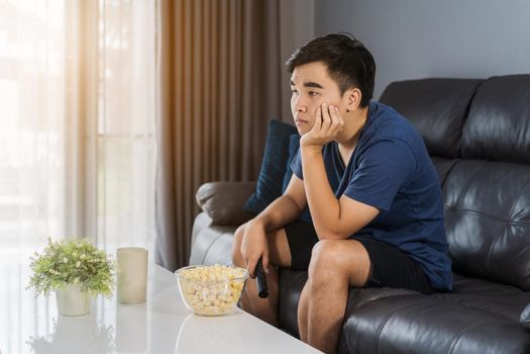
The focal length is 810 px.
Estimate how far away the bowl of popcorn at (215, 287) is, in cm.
185.2
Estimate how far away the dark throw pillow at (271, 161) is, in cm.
329.1
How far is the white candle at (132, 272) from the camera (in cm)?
198.4
